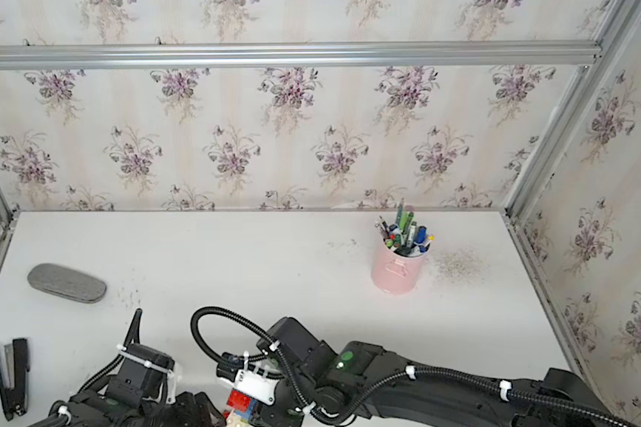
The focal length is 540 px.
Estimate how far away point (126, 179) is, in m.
1.191
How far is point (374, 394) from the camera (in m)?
0.577
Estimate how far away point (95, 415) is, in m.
0.625
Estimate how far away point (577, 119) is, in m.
1.048
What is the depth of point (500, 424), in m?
0.481
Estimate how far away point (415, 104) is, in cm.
107.7
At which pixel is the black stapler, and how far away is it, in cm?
(12, 369), 94.4 cm
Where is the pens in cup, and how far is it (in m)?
(404, 237), 1.058 m
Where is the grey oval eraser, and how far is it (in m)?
(66, 281), 1.047 m
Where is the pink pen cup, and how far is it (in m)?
(393, 272), 1.024 m
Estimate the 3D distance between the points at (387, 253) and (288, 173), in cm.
30.8
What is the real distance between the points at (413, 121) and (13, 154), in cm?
83.3
